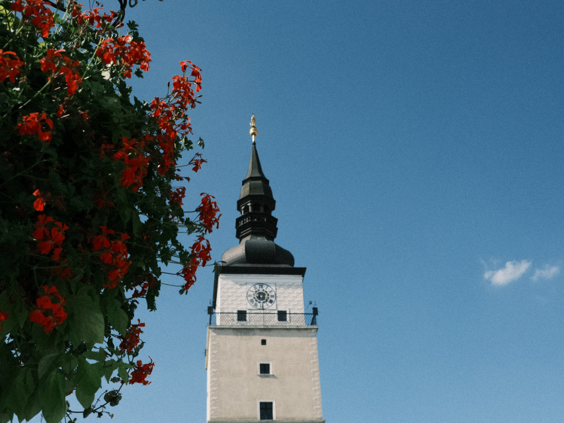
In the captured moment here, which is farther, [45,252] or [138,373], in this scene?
[138,373]

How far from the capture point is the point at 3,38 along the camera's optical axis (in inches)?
95.5

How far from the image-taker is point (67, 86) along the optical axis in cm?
232

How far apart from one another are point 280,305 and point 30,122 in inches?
1296

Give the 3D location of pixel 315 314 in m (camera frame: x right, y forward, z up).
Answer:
(1.75, 34.57, -5.45)

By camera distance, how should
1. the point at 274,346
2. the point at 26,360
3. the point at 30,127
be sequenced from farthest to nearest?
the point at 274,346, the point at 26,360, the point at 30,127

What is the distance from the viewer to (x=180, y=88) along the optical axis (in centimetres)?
300

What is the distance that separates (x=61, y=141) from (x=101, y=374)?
2.75 ft

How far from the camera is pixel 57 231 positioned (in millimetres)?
2219

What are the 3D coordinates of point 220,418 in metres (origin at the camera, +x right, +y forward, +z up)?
(-2.92, 31.06, -9.84)

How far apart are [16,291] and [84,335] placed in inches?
11.1

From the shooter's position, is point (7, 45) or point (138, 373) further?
point (138, 373)

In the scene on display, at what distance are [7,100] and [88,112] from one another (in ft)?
1.07

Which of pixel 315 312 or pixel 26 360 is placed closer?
pixel 26 360

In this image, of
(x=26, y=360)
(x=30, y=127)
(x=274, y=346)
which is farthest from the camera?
(x=274, y=346)

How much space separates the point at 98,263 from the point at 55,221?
0.23 m

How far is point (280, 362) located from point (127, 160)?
1241 inches

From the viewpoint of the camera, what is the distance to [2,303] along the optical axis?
226cm

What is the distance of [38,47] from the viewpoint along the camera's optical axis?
2.52m

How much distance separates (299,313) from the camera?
34427mm

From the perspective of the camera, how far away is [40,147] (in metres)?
2.24

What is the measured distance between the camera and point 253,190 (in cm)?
3997

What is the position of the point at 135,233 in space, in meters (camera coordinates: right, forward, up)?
(-0.60, 2.70, -0.09)
